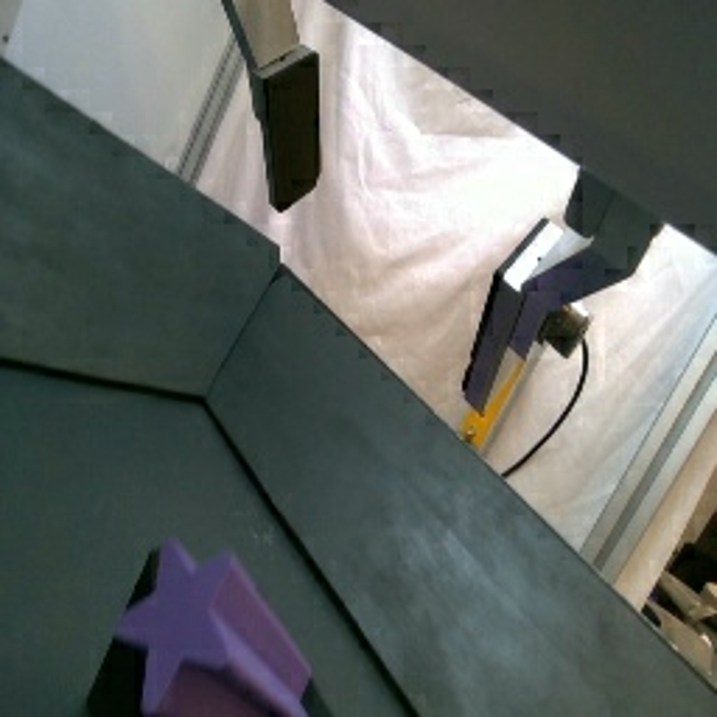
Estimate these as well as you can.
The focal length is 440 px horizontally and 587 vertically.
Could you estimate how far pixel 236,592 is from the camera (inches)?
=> roughly 6.5 in
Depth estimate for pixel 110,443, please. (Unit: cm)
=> roughly 38.7 cm
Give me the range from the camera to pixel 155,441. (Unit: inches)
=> roughly 17.0 in
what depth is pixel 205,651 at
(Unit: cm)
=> roughly 14.4 cm
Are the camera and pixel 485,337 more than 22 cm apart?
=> no
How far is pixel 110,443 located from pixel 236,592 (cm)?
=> roughly 28.0 cm
